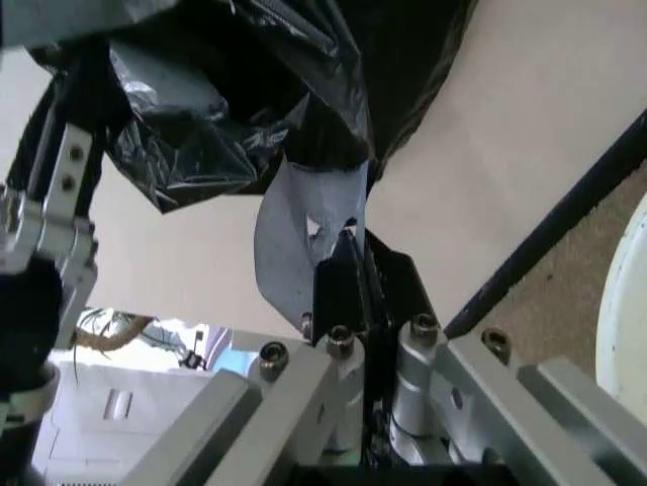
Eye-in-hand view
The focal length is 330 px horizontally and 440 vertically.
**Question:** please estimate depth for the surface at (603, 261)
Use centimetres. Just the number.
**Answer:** 47

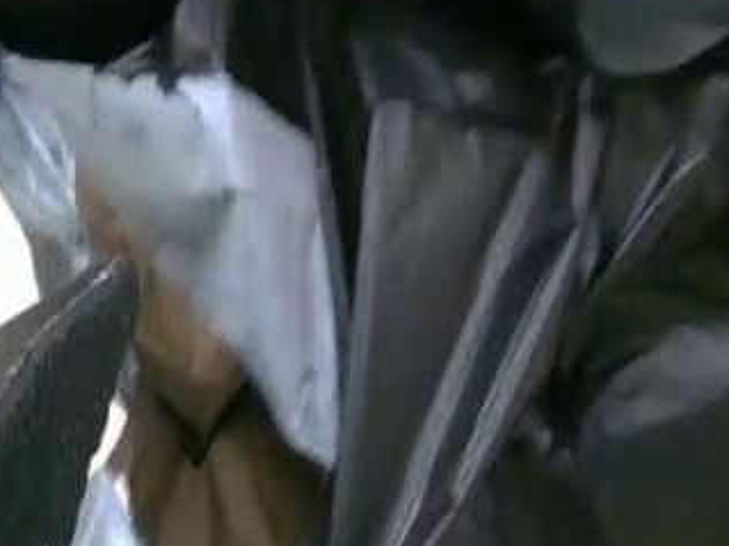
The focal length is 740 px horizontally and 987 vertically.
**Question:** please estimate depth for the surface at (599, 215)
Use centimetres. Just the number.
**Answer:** 27

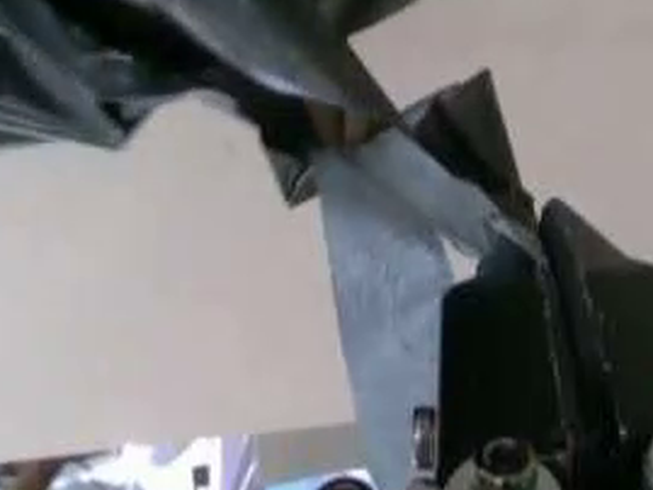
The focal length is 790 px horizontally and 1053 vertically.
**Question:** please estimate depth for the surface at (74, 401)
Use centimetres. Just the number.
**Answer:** 65

